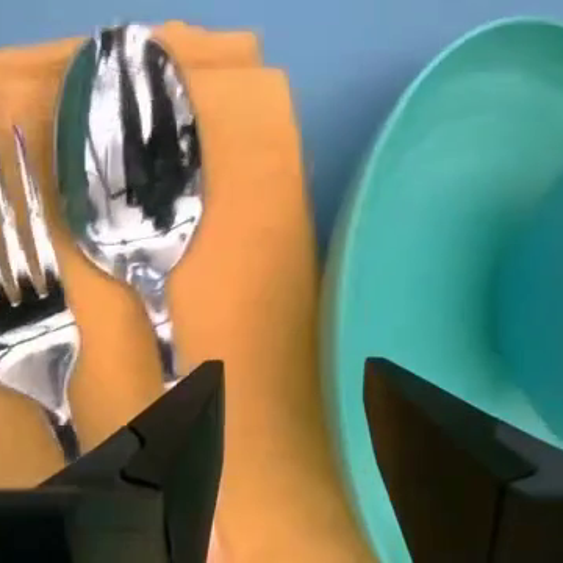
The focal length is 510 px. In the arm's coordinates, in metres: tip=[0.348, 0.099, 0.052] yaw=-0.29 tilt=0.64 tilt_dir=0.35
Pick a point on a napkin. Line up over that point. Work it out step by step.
Napkin: at (244, 279)
Spot straight below the gripper: (197, 354)
Offset right in the picture ≈ 0.015 m
Offset up in the picture ≈ 0.022 m
Picture right, in the arm's axes = (cos(yaw), sin(yaw)) = (cos(-0.29), sin(-0.29)) = (0.958, -0.286)
Picture up, in the arm's axes = (-sin(yaw), cos(yaw)) = (0.286, 0.958)
Move = offset right × picture right + offset up × picture up = 0.015 × (0.958, -0.286) + 0.022 × (0.286, 0.958) = (0.021, 0.017) m
Goal = tip + move = (0.348, 0.099) + (0.021, 0.017) = (0.369, 0.116) m
Distance to move = √(0.021² + 0.017²) = 0.027 m
Lined up already (within 0.02 m)? 0.027 ≥ 0.02, so no
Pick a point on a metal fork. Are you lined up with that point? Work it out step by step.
Metal fork: at (22, 327)
Spot straight below the gripper: (197, 354)
Offset right in the picture ≈ -0.048 m
Offset up in the picture ≈ 0.010 m
Picture right, in the arm's axes = (cos(yaw), sin(yaw)) = (cos(-0.29), sin(-0.29)) = (0.958, -0.286)
Picture up, in the arm's axes = (-sin(yaw), cos(yaw)) = (0.286, 0.958)
Move = offset right × picture right + offset up × picture up = -0.048 × (0.958, -0.286) + 0.010 × (0.286, 0.958) = (-0.043, 0.023) m
Goal = tip + move = (0.348, 0.099) + (-0.043, 0.023) = (0.305, 0.122) m
Distance to move = √((-0.043)² + 0.023²) = 0.049 m
Lined up (within 0.02 m)? 0.049 ≥ 0.02, so no
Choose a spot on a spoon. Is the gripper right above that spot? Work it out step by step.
Spoon: at (125, 127)
Spot straight below the gripper: (197, 354)
Offset right in the picture ≈ -0.024 m
Offset up in the picture ≈ 0.061 m
Picture right, in the arm's axes = (cos(yaw), sin(yaw)) = (cos(-0.29), sin(-0.29)) = (0.958, -0.286)
Picture up, in the arm's axes = (-sin(yaw), cos(yaw)) = (0.286, 0.958)
Move = offset right × picture right + offset up × picture up = -0.024 × (0.958, -0.286) + 0.061 × (0.286, 0.958) = (-0.006, 0.065) m
Goal = tip + move = (0.348, 0.099) + (-0.006, 0.065) = (0.342, 0.164) m
Distance to move = √((-0.006)² + 0.065²) = 0.065 m
Lined up (within 0.02 m)? 0.065 ≥ 0.02, so no
